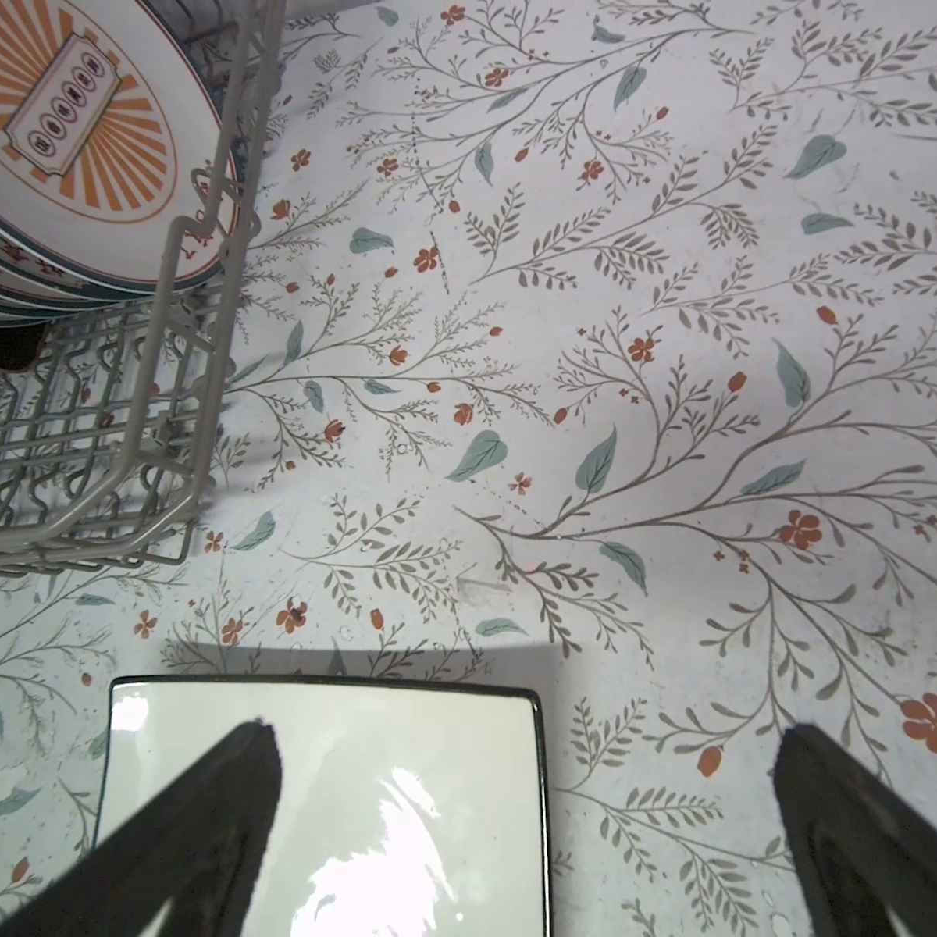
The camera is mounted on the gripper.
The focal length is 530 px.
In gripper coordinates, the offset from the fingertips to the plate seen at (48, 102) is 25 centimeters to the left, 12 centimeters up and 26 centimeters forward.
The forward distance from the fingertips along the gripper's axis to the dish rack seen at (43, 473) is 24 centimeters.
I need to move sideways to line up with the dish rack seen at (43, 473), and the move is 31 centimeters to the left.
